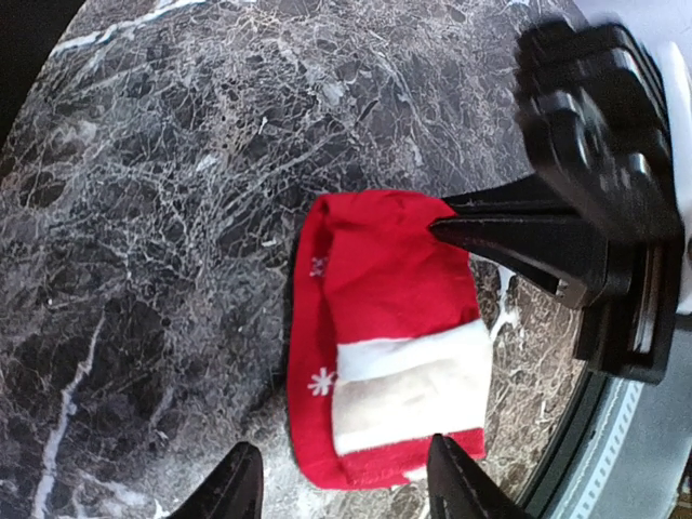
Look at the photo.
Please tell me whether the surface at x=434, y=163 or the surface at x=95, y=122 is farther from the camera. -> The surface at x=434, y=163.
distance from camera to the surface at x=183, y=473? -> 11.7 cm.
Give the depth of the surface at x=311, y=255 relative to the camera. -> 14.3 cm.
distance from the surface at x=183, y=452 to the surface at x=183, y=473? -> 0.9 cm.
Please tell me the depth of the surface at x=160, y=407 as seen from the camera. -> 11.8 cm.
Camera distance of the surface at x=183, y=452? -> 11.9 cm.
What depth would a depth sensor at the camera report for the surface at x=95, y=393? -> 10.9 cm.
